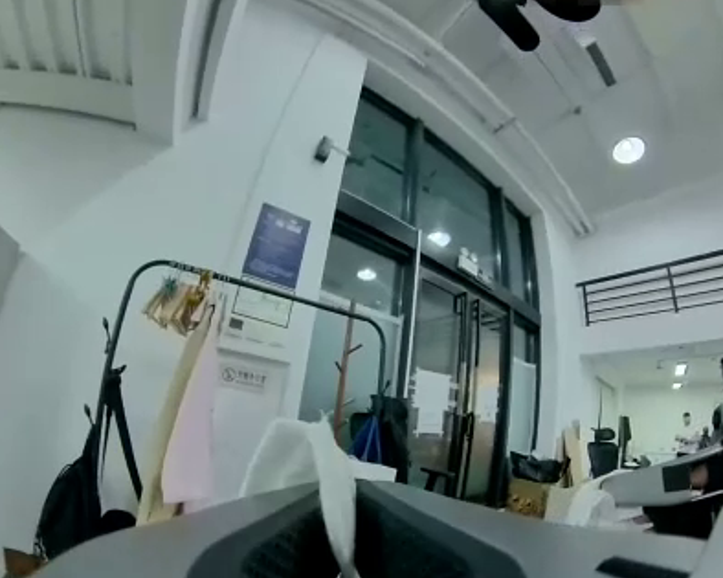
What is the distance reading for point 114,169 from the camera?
1.158m

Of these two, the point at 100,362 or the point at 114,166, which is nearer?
the point at 100,362

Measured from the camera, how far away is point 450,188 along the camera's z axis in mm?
3593

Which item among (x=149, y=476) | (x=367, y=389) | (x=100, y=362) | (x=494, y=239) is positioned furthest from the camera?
(x=494, y=239)

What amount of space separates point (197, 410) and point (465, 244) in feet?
11.208

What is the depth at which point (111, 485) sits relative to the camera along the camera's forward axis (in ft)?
2.473

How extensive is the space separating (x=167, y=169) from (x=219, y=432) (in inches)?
56.13

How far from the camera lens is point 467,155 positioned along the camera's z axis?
3735 millimetres

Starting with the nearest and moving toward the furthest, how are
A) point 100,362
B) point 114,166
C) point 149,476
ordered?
point 149,476, point 100,362, point 114,166

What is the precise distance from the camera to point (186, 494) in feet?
1.567

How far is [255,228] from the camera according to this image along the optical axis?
148.8 cm

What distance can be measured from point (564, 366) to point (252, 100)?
4.732m

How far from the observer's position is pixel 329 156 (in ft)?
6.367

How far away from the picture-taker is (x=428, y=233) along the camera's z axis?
9.766ft

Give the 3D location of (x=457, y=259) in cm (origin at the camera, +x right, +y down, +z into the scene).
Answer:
(99.7, -32.3, 286.3)

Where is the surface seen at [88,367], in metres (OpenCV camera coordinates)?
(-1.190, 0.286, 0.864)

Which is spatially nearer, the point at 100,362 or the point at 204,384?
the point at 204,384

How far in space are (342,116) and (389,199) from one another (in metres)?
0.966

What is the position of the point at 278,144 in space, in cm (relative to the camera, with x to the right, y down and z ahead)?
(-52.8, -96.7, 173.7)

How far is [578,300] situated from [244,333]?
220.06 inches

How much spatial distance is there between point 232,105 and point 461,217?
2856 mm

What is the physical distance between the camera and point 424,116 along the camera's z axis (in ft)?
10.903
